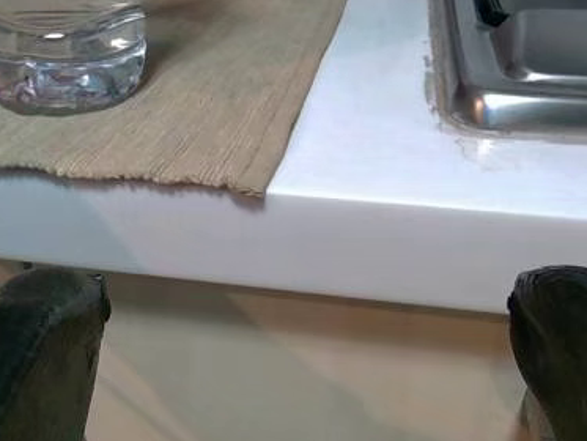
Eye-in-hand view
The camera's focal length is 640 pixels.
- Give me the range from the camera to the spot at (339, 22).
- about 31.6cm
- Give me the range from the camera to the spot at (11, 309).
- about 7.3cm
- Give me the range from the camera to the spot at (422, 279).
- about 18.5cm
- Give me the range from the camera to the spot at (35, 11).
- about 20.7cm
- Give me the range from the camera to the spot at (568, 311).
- about 8.8cm
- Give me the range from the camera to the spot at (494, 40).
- about 24.3cm
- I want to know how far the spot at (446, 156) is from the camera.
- about 19.6cm
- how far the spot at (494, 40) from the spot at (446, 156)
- about 7.3cm
